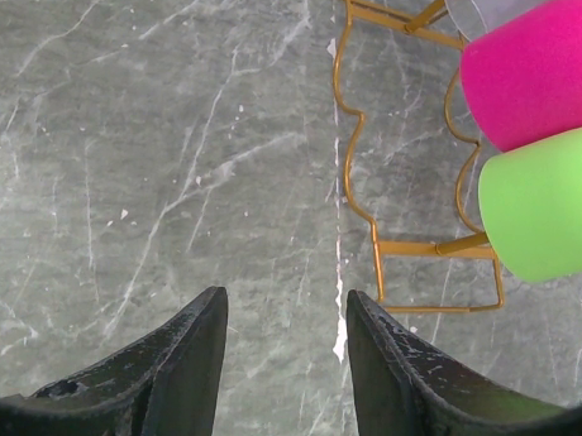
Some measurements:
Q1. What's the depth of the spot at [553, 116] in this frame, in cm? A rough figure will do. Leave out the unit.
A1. 28

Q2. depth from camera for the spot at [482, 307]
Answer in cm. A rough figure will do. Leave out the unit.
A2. 50

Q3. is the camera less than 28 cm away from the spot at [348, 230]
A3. No.

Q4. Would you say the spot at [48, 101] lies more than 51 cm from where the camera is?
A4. No.

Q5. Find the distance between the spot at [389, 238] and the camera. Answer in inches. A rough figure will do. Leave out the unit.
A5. 19

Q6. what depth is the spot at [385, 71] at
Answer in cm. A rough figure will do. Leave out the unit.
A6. 54

